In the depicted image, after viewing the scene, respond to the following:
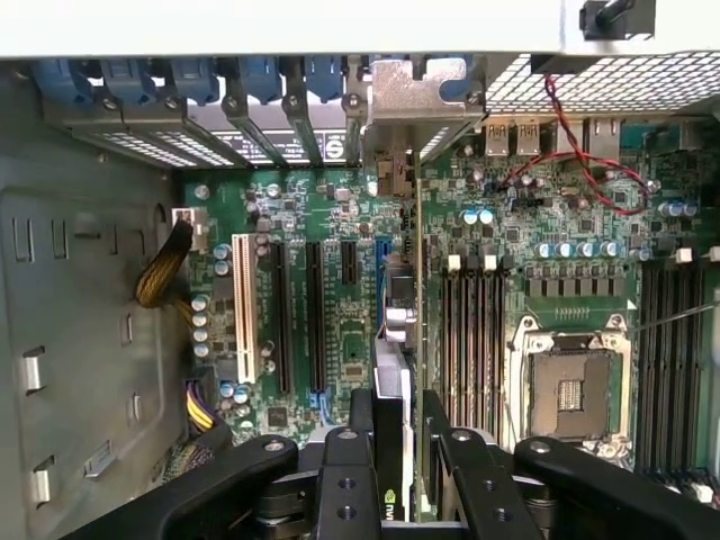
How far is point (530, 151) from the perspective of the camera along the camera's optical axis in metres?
0.245

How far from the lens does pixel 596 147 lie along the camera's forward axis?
0.232 metres

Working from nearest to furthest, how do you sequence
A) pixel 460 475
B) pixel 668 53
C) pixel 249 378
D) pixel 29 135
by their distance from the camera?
pixel 460 475 < pixel 668 53 < pixel 29 135 < pixel 249 378

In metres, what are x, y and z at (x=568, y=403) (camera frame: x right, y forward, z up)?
(0.130, 0.274, -0.080)

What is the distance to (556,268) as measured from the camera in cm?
26.7

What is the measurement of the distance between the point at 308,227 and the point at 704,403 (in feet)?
0.892

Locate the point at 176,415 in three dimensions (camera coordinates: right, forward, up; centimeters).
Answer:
(-10.5, 25.3, -8.1)

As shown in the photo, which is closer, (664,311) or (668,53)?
(668,53)

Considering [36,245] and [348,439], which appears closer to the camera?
[348,439]

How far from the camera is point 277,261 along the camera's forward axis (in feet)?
0.830

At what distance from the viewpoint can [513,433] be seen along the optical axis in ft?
0.898

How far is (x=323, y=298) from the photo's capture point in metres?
0.262

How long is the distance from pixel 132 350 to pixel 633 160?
29.7cm

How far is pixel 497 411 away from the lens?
272mm

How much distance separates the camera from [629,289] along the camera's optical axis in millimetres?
270

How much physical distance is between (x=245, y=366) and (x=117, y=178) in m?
0.119

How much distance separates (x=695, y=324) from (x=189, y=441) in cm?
29.7

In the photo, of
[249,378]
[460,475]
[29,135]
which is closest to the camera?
[460,475]

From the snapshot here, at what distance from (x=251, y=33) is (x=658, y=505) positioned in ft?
0.435

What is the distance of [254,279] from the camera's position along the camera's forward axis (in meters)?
0.259

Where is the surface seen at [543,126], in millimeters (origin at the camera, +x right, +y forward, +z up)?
(103, 245, 83)

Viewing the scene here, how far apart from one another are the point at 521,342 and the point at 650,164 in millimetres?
133

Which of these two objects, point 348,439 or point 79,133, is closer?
point 348,439
